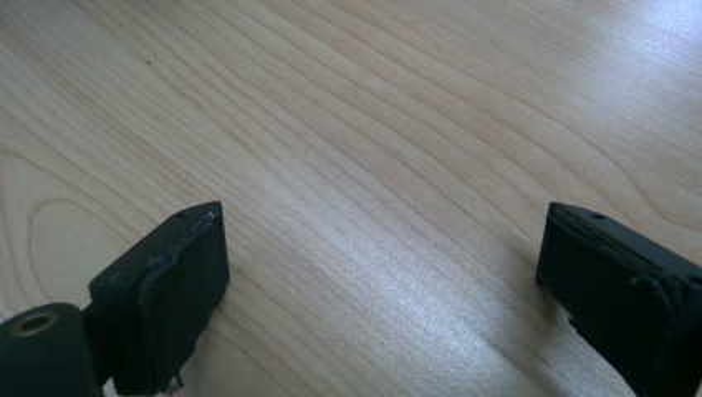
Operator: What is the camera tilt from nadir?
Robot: 27°.
